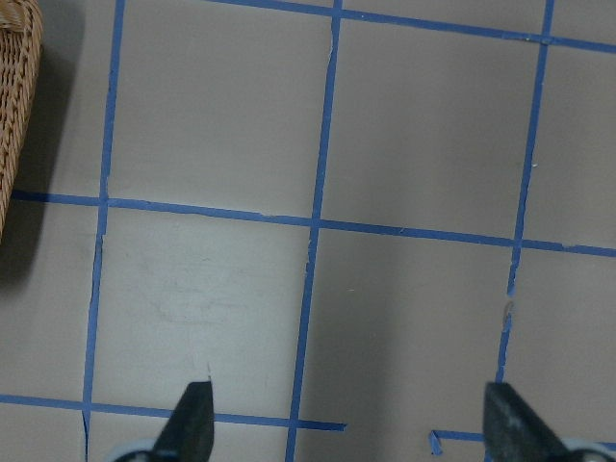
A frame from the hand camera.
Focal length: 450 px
Find the distance between point (466, 226) and the camera. (in centimetres)
52.6 centimeters
Give me the direct distance from point (266, 109) to point (96, 221). (in centimetres)
23.1 centimeters
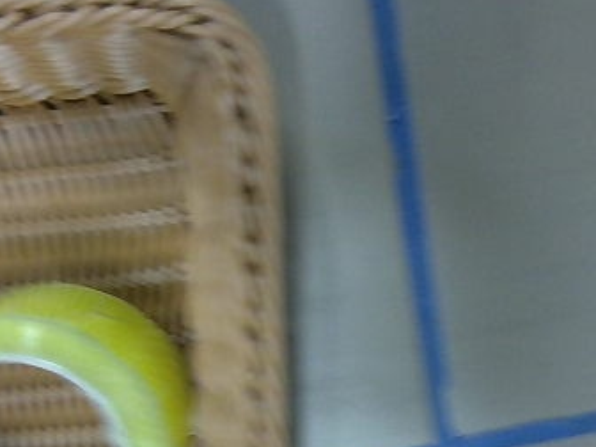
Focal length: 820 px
Find the distance between point (45, 392) and the camera. (in centimetres)
33.5 centimeters
Give me the direct distance from point (29, 314) to point (371, 125). (in centimetres)
14.8 centimeters
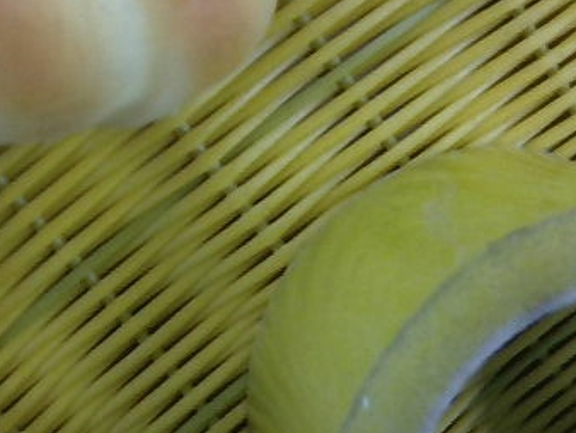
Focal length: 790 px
Find the distance between point (48, 360) and the camera. (in centimetres)
17.0 centimeters
Give me the direct distance from point (273, 408) to point (547, 86). (in centimetres)
9.8 centimeters
